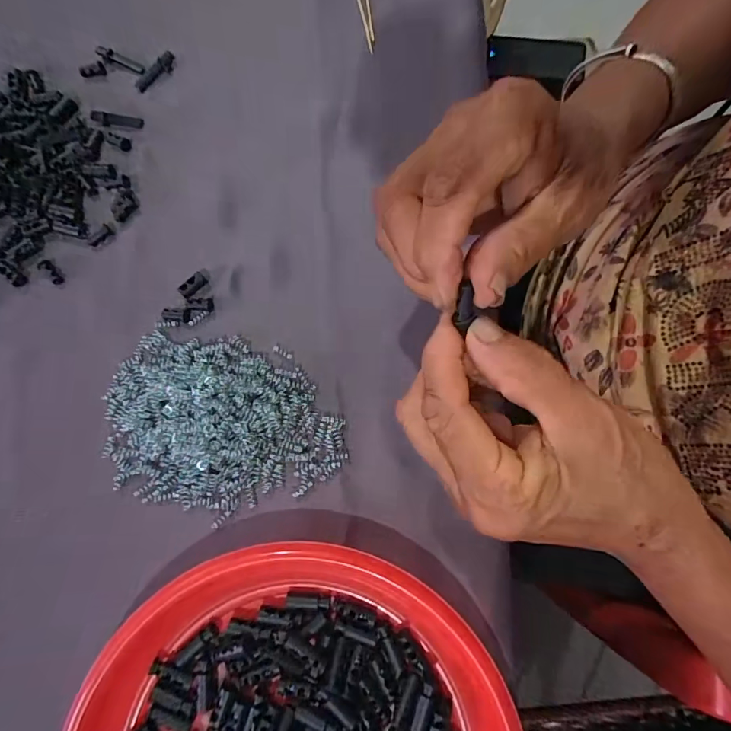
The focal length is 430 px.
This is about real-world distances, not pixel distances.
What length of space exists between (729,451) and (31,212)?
0.421 m

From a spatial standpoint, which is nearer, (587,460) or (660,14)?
(587,460)

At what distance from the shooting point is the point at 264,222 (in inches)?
11.31

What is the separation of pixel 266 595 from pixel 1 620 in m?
0.155

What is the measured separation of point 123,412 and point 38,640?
136 mm

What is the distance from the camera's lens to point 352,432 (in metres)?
0.263

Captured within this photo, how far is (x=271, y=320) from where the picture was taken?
274mm

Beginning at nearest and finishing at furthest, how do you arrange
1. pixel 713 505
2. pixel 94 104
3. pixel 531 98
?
1. pixel 531 98
2. pixel 713 505
3. pixel 94 104

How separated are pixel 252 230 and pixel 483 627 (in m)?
0.283

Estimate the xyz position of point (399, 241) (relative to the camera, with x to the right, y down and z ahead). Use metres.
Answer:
(0.014, -0.051, 0.173)

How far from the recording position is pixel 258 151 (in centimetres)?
29.4

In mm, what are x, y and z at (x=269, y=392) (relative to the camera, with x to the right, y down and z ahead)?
(-59, 17, 261)

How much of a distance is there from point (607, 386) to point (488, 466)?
0.161 meters

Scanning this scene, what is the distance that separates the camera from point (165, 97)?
0.304m

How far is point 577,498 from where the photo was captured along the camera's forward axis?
149 mm

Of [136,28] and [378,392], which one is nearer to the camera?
[378,392]

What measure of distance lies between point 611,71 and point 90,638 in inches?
16.64

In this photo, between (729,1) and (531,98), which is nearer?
(531,98)

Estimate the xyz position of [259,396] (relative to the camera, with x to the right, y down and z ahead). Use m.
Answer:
(-0.065, 0.019, 0.259)

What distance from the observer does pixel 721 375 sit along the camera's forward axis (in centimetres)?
20.1

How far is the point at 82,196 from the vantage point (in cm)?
28.7

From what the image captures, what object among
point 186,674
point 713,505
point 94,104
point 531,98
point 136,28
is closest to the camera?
point 531,98

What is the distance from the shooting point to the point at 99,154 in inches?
11.47
